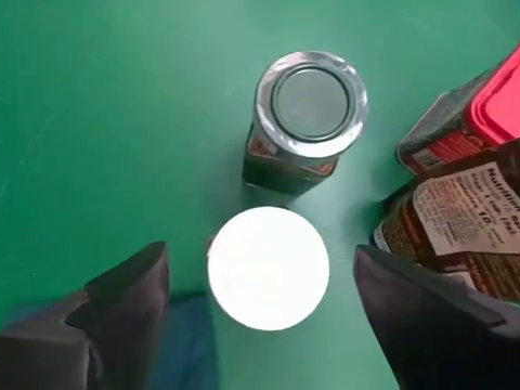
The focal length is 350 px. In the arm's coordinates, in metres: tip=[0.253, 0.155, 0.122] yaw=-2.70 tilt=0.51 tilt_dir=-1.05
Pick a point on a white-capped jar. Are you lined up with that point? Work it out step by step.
White-capped jar: at (268, 269)
Going straight down, the gripper lands at: (264, 254)
Offset right in the picture ≈ 0.002 m
Offset up in the picture ≈ -0.005 m
Picture right, in the arm's axes = (cos(yaw), sin(yaw)) = (cos(-2.70), sin(-2.70)) = (-0.904, -0.427)
Picture up, in the arm's axes = (-sin(yaw), cos(yaw)) = (0.427, -0.904)
Move = offset right × picture right + offset up × picture up = 0.002 × (-0.904, -0.427) + (-0.005) × (0.427, -0.904) = (-0.004, 0.004) m
Target = tip + move = (0.253, 0.155) + (-0.004, 0.004) = (0.249, 0.159) m
Length of the move = √((-0.004)² + 0.004²) = 0.006 m
Lined up (within 0.02 m)? 0.006 < 0.02, so yes
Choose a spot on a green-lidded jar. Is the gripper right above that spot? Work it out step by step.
Green-lidded jar: at (310, 103)
Going straight down, the gripper lands at: (264, 254)
Offset right in the picture ≈ 0.019 m
Offset up in the picture ≈ 0.056 m
Picture right, in the arm's axes = (cos(yaw), sin(yaw)) = (cos(-2.70), sin(-2.70)) = (-0.904, -0.427)
Picture up, in the arm's axes = (-sin(yaw), cos(yaw)) = (0.427, -0.904)
Move = offset right × picture right + offset up × picture up = 0.019 × (-0.904, -0.427) + 0.056 × (0.427, -0.904) = (0.007, -0.059) m
Target = tip + move = (0.253, 0.155) + (0.007, -0.059) = (0.260, 0.096) m
Length of the move = √(0.007² + (-0.059)²) = 0.059 m
Lined up (within 0.02 m)? 0.059 ≥ 0.02, so no
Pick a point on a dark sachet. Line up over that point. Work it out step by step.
Dark sachet: at (467, 217)
Going straight down, the gripper lands at: (264, 254)
Offset right in the picture ≈ 0.091 m
Offset up in the picture ≈ 0.015 m
Picture right, in the arm's axes = (cos(yaw), sin(yaw)) = (cos(-2.70), sin(-2.70)) = (-0.904, -0.427)
Picture up, in the arm's axes = (-sin(yaw), cos(yaw)) = (0.427, -0.904)
Move = offset right × picture right + offset up × picture up = 0.091 × (-0.904, -0.427) + 0.015 × (0.427, -0.904) = (-0.076, -0.052) m
Target = tip + move = (0.253, 0.155) + (-0.076, -0.052) = (0.177, 0.103) m
Length of the move = √((-0.076)² + (-0.052)²) = 0.092 m
Lined up before the move (within 0.02 m)? 0.092 ≥ 0.02, so no
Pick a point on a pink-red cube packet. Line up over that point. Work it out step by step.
Pink-red cube packet: at (503, 92)
Going straight down, the gripper lands at: (264, 254)
Offset right in the picture ≈ 0.113 m
Offset up in the picture ≈ 0.074 m
Picture right, in the arm's axes = (cos(yaw), sin(yaw)) = (cos(-2.70), sin(-2.70)) = (-0.904, -0.427)
Picture up, in the arm's axes = (-sin(yaw), cos(yaw)) = (0.427, -0.904)
Move = offset right × picture right + offset up × picture up = 0.113 × (-0.904, -0.427) + 0.074 × (0.427, -0.904) = (-0.071, -0.115) m
Target = tip + move = (0.253, 0.155) + (-0.071, -0.115) = (0.182, 0.040) m
Length of the move = √((-0.071)² + (-0.115)²) = 0.135 m
Lined up before the move (within 0.02 m)? 0.135 ≥ 0.02, so no
